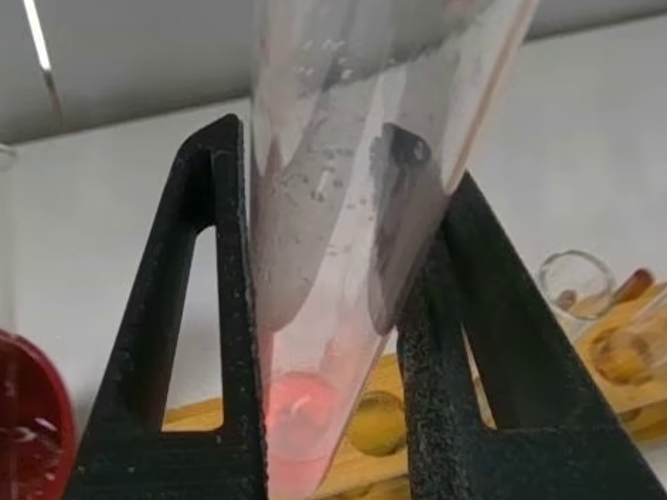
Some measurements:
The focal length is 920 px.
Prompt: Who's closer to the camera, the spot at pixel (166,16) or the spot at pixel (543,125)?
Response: the spot at pixel (166,16)

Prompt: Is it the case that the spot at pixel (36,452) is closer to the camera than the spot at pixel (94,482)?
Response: no

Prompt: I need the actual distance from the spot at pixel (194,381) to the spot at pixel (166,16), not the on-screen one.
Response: 7 inches

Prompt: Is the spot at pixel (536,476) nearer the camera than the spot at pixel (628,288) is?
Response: yes

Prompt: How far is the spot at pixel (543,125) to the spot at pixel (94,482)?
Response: 17 inches

